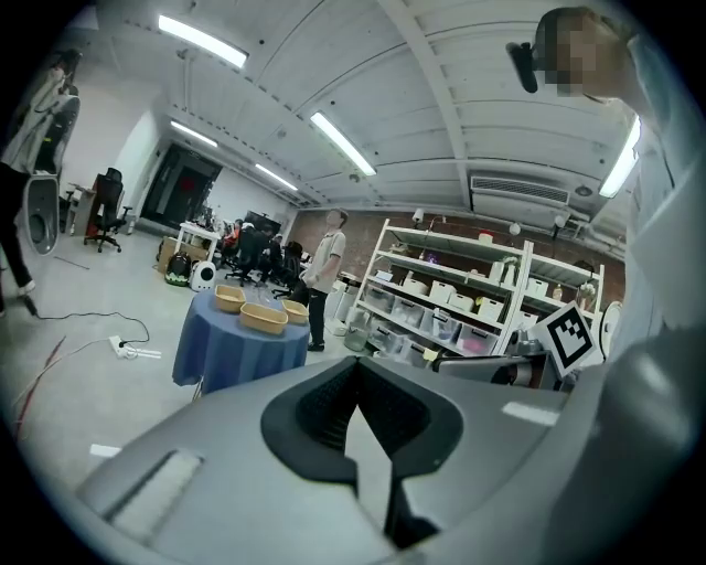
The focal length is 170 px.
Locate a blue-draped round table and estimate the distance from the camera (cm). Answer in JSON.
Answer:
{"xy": [236, 355], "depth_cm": 40.4}

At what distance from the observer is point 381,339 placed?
6.734ft

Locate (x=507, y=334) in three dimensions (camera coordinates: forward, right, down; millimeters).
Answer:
(1310, 1561, 582)

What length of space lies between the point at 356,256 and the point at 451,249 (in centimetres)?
194.3

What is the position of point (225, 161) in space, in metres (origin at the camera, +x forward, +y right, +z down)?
(3.368, -3.600, -3.240)

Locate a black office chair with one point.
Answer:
(107,203)

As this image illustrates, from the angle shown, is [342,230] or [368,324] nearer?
[368,324]

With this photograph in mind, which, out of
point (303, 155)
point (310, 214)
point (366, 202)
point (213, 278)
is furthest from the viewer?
point (310, 214)

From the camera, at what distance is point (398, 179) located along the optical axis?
2743 millimetres

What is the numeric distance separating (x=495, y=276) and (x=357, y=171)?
290.5cm

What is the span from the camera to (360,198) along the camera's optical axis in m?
4.06

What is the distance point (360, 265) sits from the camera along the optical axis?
3518 mm

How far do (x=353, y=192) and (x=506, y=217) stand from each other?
3.31 m

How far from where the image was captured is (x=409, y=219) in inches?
120.63

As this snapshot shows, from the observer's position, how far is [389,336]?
6.434 feet

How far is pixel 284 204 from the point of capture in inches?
203.57

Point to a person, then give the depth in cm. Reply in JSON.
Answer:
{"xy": [324, 272], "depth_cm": 151.6}

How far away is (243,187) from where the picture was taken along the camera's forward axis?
4.12 m

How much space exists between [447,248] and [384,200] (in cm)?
205.7

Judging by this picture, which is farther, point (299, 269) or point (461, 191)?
point (299, 269)
